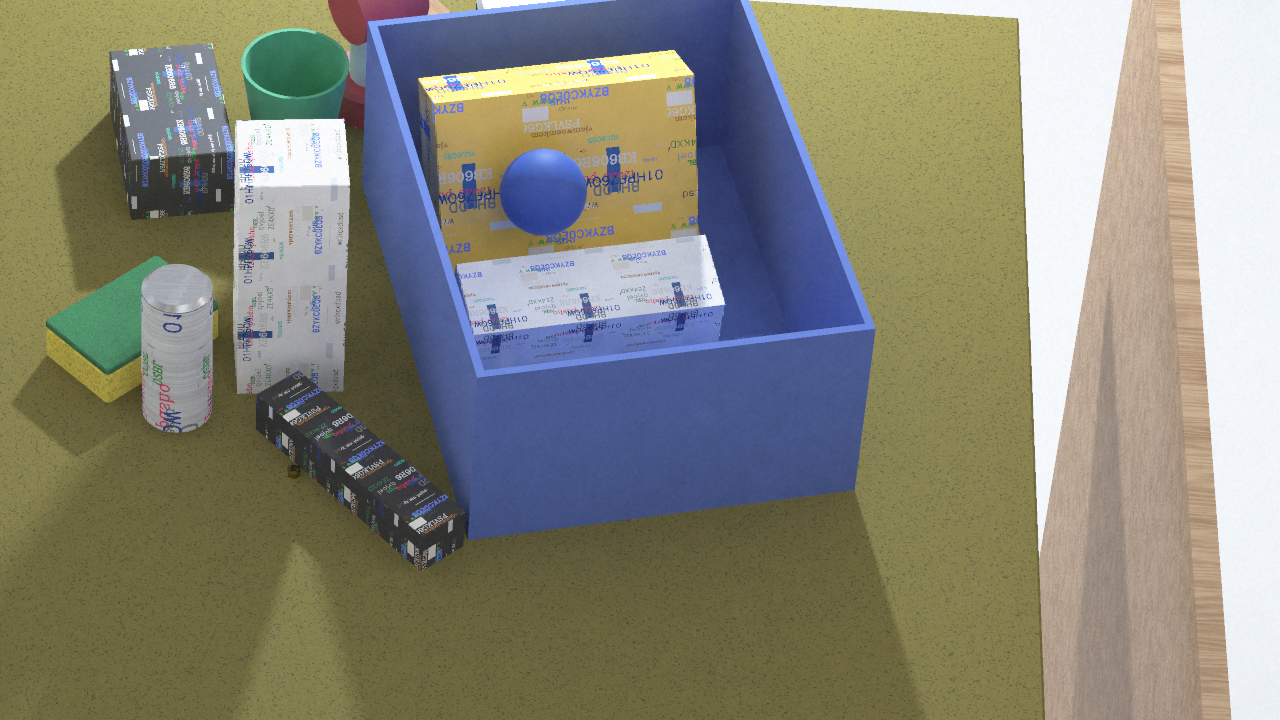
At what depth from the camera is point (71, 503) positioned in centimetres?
393.3

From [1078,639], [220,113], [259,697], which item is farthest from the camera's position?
[1078,639]

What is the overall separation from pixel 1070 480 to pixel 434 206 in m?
0.820

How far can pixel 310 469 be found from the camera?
3963mm

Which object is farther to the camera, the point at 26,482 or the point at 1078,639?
the point at 1078,639

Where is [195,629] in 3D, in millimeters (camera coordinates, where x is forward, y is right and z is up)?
(3849, -325, -197)

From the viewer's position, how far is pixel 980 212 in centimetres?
422.8

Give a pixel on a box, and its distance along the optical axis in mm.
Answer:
(360, 470), 3922 mm

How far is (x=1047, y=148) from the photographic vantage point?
5.369 m

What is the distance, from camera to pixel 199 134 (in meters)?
4.140

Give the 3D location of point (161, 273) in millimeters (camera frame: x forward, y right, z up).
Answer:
(3923, -356, 64)

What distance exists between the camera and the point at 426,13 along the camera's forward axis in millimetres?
4202

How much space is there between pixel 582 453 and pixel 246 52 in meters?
0.499

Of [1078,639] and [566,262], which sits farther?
[1078,639]

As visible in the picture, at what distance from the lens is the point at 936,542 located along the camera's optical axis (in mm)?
3960

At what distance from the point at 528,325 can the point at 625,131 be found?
0.179 meters

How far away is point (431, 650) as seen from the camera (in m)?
3.849

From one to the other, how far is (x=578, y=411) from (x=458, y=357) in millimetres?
98
